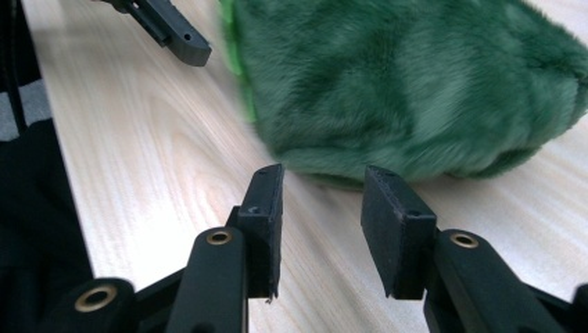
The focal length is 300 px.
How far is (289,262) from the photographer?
145mm

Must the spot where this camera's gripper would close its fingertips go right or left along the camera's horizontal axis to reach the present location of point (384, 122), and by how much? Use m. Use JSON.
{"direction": "right", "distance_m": 0.033}

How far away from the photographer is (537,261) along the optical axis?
0.430ft

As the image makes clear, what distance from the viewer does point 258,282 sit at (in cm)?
7.6

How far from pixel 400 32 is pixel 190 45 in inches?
3.95

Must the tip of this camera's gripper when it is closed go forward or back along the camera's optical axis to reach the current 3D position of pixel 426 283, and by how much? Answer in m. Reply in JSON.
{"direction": "back", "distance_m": 0.040}

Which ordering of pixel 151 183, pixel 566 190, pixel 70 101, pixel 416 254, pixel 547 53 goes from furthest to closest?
pixel 70 101 → pixel 151 183 → pixel 566 190 → pixel 547 53 → pixel 416 254

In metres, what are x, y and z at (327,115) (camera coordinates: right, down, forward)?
(0.016, -0.024, 0.142)

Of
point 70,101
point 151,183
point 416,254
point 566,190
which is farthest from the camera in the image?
point 70,101

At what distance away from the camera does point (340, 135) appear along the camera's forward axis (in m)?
0.144

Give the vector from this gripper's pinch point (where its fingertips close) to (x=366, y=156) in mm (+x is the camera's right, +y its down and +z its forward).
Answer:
(25, -11, 25)

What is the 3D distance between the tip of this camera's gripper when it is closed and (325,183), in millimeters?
52

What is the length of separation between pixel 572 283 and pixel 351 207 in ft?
0.314

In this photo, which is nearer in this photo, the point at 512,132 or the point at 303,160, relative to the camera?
the point at 512,132

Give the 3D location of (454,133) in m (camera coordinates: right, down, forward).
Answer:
(0.068, -0.014, 0.127)

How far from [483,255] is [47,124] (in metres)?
0.410

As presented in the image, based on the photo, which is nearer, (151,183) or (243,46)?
(243,46)

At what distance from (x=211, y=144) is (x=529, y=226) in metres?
0.173

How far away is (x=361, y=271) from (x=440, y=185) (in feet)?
0.201

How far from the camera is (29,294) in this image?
0.238 metres

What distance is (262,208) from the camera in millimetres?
75

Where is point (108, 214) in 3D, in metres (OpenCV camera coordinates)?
(-0.106, 0.028, 0.172)

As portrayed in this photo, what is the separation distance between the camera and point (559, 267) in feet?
0.423

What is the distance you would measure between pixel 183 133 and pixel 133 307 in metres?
0.152

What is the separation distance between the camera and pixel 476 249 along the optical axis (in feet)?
0.213

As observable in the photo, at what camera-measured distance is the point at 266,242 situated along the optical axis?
2.86 inches

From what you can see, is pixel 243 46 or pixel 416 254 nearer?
pixel 416 254
